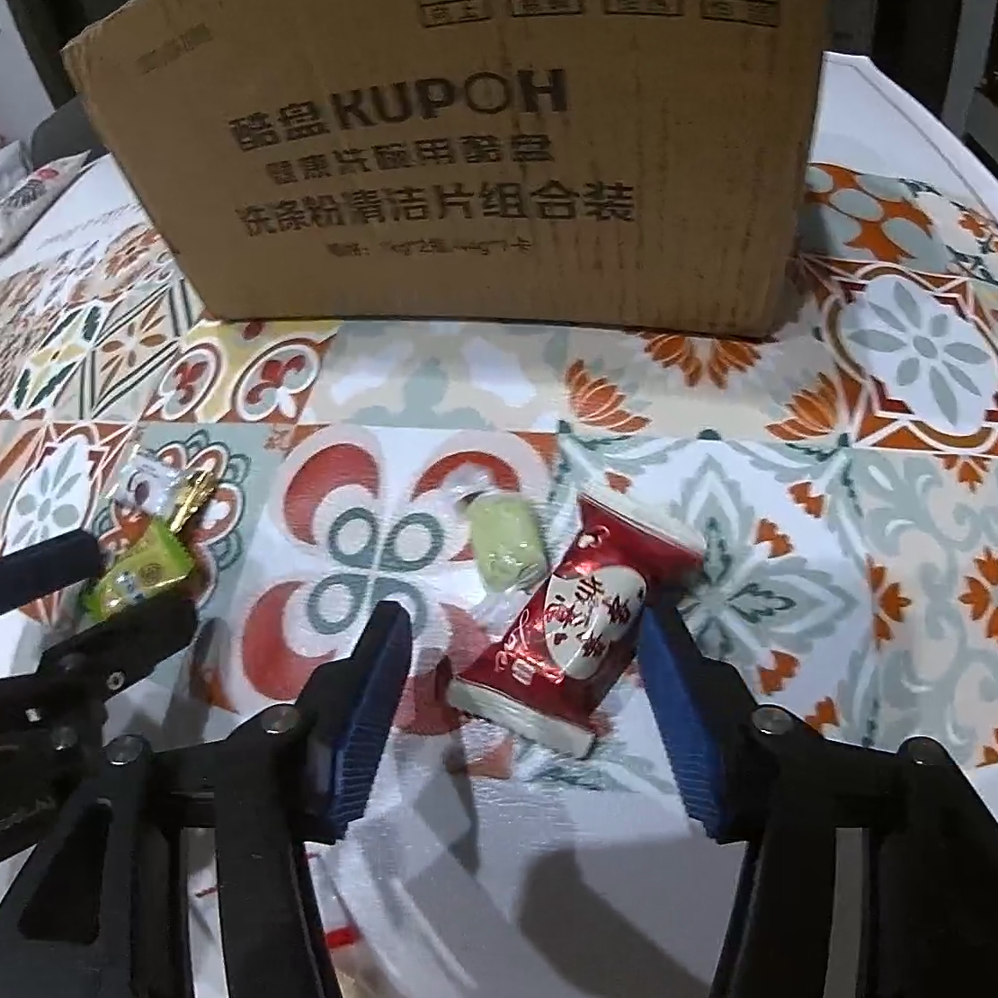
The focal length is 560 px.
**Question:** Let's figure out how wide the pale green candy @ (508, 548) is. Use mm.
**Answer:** 19 millimetres

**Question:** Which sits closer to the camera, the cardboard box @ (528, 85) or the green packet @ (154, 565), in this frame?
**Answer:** The cardboard box

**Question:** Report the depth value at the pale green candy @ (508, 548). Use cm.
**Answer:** 14.5 centimetres

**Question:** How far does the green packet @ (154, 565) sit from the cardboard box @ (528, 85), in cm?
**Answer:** 17.7 centimetres

